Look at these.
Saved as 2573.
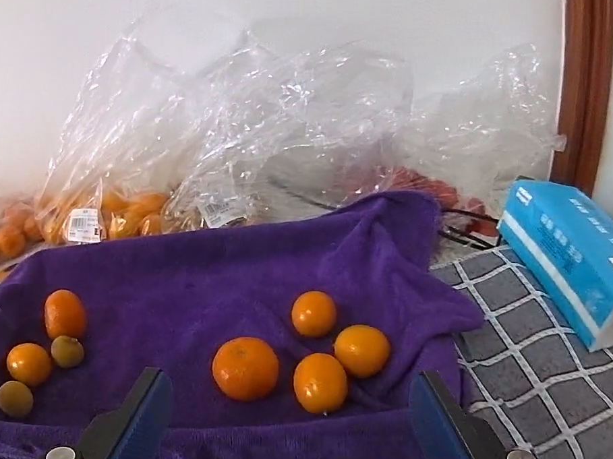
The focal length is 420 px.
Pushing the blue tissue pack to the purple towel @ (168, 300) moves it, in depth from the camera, farther
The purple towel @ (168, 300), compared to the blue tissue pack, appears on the left side in the image.
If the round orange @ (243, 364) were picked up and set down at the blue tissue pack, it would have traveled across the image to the right.
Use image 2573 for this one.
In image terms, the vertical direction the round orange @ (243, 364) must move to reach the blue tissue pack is up.
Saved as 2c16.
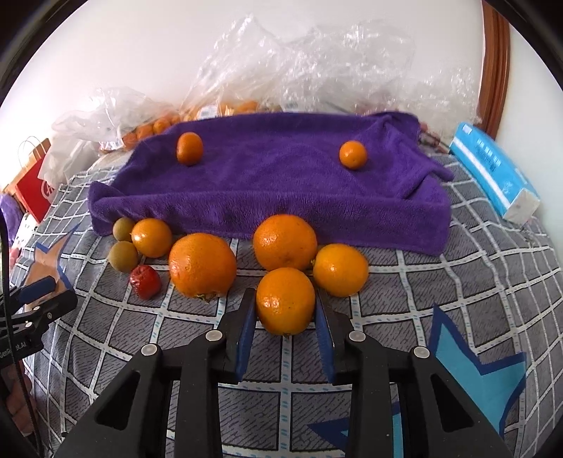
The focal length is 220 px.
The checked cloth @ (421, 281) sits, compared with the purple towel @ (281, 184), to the right in the photo.
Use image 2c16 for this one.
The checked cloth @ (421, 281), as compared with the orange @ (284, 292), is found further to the right in the image.
